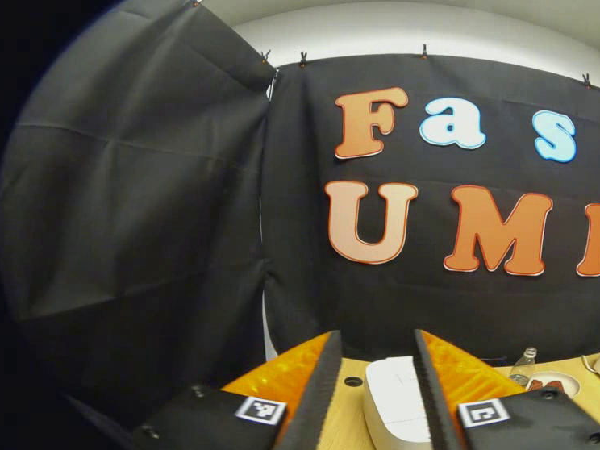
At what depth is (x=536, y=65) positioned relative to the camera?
53.0 centimetres

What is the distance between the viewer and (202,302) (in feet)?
2.506

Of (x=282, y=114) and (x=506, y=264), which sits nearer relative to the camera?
(x=506, y=264)

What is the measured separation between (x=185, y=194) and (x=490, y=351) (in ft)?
3.768

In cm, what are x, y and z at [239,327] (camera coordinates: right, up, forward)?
(-25.3, -42.0, 88.7)

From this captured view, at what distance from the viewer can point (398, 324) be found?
770 millimetres

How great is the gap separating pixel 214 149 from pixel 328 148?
41.4 cm

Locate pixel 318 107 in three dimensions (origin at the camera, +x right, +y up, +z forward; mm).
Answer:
(46, 534, 947)

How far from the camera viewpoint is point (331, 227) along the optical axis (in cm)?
90.2

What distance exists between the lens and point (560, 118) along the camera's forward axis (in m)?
0.483

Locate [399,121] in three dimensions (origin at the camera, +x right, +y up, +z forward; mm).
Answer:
(326, 421, 792)

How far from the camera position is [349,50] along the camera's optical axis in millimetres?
919

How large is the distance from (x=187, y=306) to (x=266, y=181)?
610mm

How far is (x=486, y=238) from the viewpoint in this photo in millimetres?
626

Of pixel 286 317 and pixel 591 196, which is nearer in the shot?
pixel 591 196

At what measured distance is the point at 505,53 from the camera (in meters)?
0.599

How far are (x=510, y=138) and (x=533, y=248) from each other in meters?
0.435

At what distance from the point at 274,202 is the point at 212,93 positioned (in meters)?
0.539

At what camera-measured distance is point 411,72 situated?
77.7 cm

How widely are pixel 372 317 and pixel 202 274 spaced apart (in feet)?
1.945

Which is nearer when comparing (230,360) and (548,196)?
(548,196)
